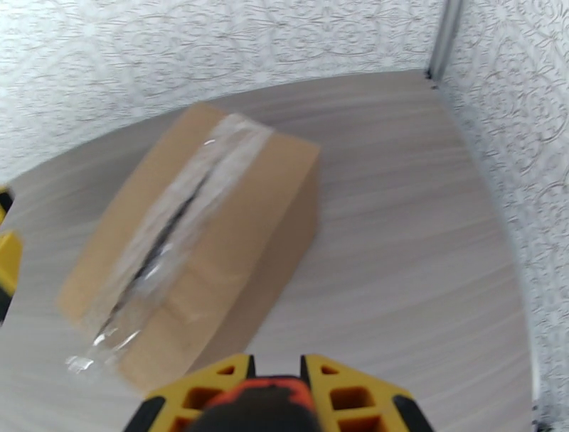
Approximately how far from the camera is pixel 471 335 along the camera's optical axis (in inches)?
11.45

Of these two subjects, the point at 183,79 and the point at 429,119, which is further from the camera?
the point at 183,79

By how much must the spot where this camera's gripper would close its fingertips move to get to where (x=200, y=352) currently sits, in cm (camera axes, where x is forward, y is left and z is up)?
(8.4, 5.5, -3.8)

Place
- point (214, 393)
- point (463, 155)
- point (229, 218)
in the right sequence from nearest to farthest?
point (214, 393) → point (229, 218) → point (463, 155)

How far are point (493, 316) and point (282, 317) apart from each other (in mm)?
280

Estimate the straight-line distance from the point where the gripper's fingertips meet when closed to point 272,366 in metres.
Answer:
0.249

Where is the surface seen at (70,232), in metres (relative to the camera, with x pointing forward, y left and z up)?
(0.409, 0.359, -0.025)

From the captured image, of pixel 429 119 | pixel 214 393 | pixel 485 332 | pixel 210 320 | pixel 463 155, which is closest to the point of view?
pixel 214 393

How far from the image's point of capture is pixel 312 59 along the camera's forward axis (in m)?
0.468

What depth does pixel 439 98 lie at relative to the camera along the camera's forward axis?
0.446 metres

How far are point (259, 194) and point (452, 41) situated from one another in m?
0.499

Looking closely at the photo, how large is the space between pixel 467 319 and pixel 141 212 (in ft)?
1.241

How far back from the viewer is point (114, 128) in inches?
20.02

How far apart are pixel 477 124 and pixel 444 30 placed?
0.189 meters

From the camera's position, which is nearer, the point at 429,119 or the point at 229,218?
the point at 229,218

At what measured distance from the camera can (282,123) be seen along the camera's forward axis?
0.443 m

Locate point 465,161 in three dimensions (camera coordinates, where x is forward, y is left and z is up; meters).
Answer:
(0.388, -0.285, 0.087)

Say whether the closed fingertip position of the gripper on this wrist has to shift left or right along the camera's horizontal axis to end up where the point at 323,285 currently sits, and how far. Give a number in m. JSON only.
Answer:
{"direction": "right", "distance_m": 0.047}

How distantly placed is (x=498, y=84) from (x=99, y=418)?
798mm

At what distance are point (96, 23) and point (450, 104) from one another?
2.152ft

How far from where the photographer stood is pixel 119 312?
185mm

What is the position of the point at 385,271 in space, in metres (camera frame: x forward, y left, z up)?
(0.340, -0.126, -0.064)

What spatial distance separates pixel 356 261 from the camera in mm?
348

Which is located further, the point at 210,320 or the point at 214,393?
the point at 210,320

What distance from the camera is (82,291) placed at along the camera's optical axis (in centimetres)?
19.3

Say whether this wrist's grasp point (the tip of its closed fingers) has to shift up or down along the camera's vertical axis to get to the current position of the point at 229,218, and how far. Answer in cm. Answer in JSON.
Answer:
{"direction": "up", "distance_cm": 4.9}

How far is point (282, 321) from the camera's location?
0.329 m
